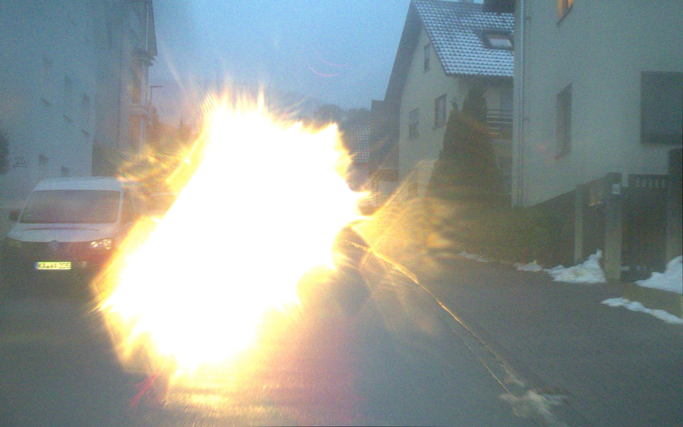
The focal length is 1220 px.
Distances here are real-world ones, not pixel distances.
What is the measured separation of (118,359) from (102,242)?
22.9 ft

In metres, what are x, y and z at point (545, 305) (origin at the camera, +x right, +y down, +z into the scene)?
(2.63, 1.22, 15.59)

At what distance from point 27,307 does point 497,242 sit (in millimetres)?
11947

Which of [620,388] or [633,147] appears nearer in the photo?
[620,388]

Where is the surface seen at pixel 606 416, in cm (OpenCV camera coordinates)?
(184, 142, 838)

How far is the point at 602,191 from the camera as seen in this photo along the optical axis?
20.5m

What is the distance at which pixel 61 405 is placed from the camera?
29.1ft

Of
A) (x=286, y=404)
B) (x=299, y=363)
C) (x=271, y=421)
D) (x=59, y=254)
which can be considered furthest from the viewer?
(x=59, y=254)

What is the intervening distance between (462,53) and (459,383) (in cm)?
4262

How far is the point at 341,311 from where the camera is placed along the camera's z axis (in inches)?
618

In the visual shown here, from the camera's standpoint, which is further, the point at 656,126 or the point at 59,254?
the point at 656,126

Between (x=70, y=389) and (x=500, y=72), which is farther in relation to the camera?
(x=500, y=72)

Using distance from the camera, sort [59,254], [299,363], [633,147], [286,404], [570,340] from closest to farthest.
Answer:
[286,404], [299,363], [570,340], [59,254], [633,147]

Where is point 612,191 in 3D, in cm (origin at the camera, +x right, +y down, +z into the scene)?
(433, -28, 1928)

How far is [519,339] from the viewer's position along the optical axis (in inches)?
493

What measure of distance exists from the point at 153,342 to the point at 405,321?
10.7 ft

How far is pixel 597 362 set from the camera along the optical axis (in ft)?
35.1

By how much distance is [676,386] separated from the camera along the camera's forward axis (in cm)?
940

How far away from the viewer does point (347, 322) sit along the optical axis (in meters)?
14.3

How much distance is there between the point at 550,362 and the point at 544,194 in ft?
56.7

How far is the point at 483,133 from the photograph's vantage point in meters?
44.9

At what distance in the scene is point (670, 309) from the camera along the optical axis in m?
13.6

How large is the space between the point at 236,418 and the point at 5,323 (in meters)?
6.75
